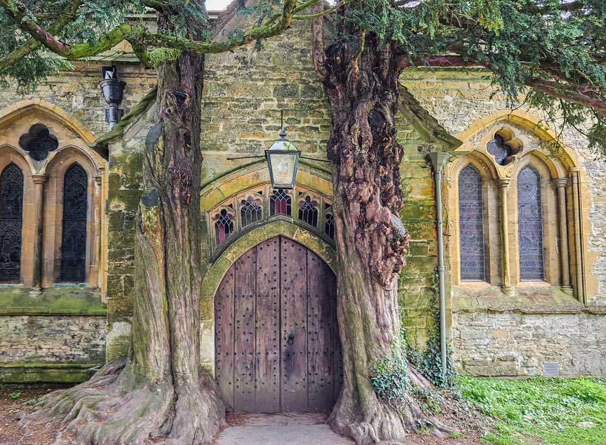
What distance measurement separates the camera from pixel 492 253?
358 inches

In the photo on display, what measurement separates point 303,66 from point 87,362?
600 cm

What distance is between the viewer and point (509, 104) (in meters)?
9.10

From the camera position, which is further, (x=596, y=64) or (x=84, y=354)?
(x=84, y=354)

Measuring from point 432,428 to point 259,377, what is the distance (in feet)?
7.34

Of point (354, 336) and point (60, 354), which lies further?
point (60, 354)

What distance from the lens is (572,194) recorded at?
9.20 meters

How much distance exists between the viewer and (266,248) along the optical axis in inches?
264

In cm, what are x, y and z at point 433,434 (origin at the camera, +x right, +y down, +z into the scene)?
(143, 233, 558)

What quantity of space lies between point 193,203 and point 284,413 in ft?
9.79

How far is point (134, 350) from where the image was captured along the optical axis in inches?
227

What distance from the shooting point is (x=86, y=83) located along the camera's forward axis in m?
8.65

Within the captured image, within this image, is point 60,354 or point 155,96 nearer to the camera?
point 155,96

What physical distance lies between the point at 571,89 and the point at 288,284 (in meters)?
4.43

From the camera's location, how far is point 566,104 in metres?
7.26

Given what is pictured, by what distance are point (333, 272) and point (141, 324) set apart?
100 inches

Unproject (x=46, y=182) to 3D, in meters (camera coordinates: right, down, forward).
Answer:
(-4.71, -0.73, 8.87)

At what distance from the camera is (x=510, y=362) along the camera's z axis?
8.73m

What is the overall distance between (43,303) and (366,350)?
5805 mm

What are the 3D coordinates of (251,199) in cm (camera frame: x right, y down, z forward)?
(-71, -32, 668)

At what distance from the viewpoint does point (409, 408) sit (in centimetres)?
574
